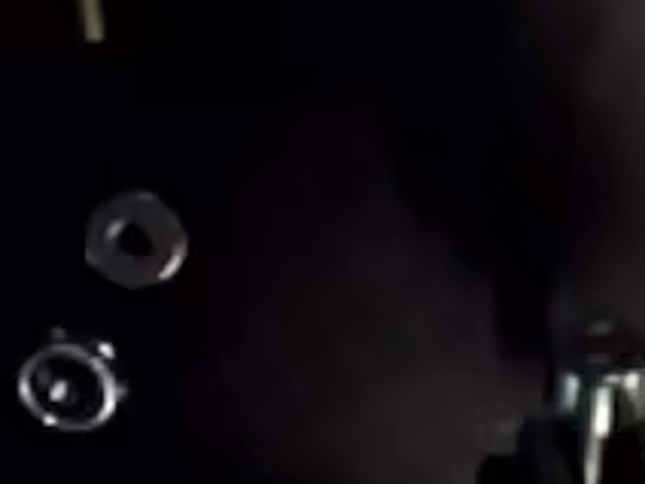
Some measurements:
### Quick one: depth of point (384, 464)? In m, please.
That's 0.217 metres.

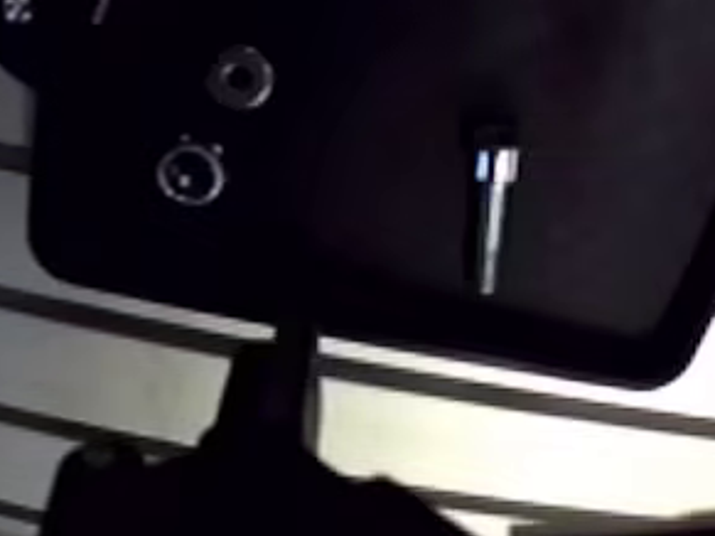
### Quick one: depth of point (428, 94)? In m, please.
That's 0.246 metres.

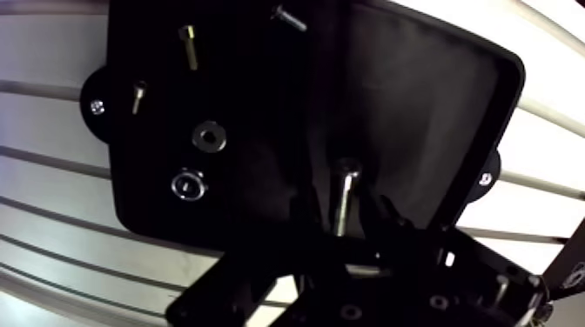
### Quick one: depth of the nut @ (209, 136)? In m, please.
That's 0.165 metres.

